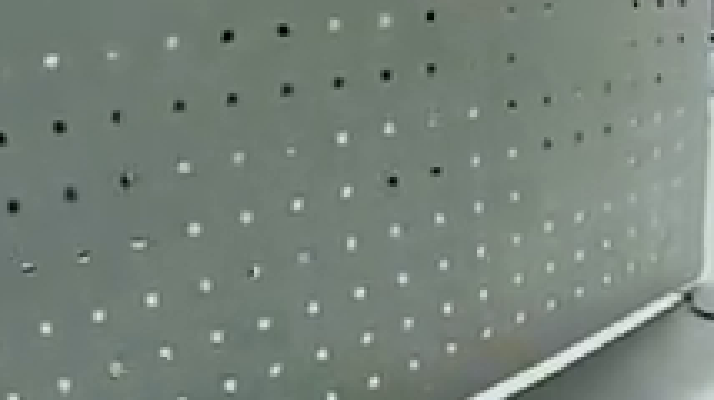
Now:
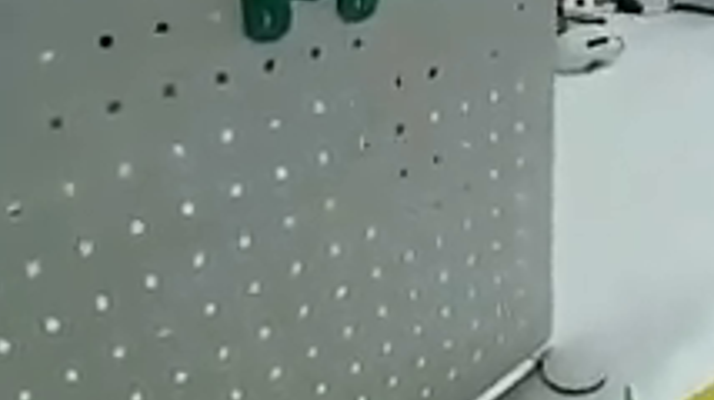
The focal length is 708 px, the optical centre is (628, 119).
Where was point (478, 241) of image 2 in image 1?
[639, 144]
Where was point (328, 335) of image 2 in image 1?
[492, 196]
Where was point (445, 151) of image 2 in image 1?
[614, 41]
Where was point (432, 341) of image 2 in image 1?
[588, 237]
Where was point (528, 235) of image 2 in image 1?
[684, 153]
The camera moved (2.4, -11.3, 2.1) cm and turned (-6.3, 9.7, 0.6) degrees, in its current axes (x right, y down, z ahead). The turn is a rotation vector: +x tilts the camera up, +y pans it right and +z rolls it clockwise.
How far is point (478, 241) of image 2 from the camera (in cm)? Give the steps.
Same point in image 1: (639, 144)
Lens distortion: small
With the camera's turn undone = (639, 144) rotated by (6.3, -9.7, -0.6) degrees = (518, 66)
Disparity in y = 66 - 241 = -175 px
Pixels from centre = 66 - 119 = -53 px
Depth = (focal length * move down - pixels from centre * move ahead) / disparity = (708 * (-11.3) - (-53) * 2.1) / (-175) = (-8000.4 - (-111.3)) / (-175) = -7889.1 / (-175) = 45.1 cm
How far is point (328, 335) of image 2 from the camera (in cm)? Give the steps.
Same point in image 1: (492, 196)
Lens distortion: too large to triangulate
Depth ~ 34.3 cm
